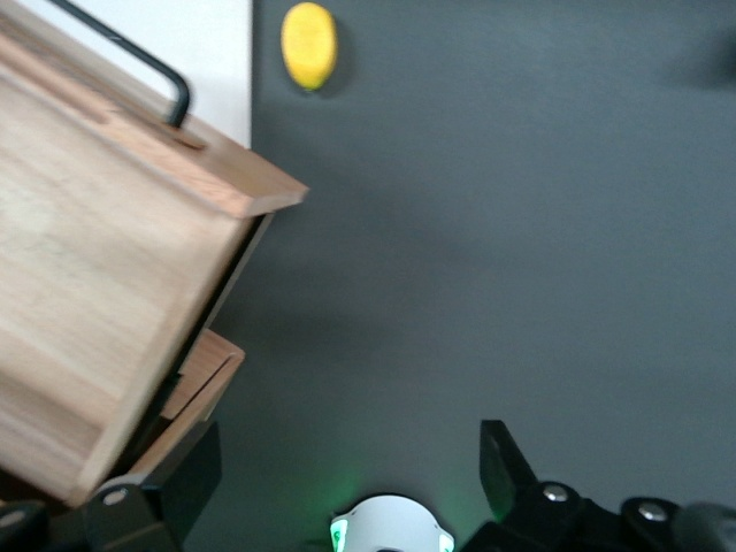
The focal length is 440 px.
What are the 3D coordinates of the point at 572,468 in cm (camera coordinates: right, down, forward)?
(28.5, 27.6, 63.1)

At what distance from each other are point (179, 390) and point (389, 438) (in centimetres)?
30.1

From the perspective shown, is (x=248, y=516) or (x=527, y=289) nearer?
(x=527, y=289)

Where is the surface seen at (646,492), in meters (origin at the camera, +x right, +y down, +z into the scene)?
(0.394, 0.312, 0.632)

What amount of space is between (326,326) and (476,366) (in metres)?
0.209

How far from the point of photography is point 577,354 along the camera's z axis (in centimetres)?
57.9

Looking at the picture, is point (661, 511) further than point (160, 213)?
No

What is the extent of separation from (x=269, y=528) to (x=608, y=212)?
0.683 meters

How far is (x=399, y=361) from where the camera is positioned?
60.2 cm

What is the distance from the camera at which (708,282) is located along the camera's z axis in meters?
0.538

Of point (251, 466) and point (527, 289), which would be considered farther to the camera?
point (251, 466)

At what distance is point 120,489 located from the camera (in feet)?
0.354

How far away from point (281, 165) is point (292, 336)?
227 mm

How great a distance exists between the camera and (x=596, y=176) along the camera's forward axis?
0.512m

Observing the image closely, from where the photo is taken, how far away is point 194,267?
11.28 inches

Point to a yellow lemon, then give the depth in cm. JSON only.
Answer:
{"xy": [311, 44], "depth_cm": 46.1}

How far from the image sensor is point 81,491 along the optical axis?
13.29 inches

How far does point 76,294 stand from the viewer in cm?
36.9
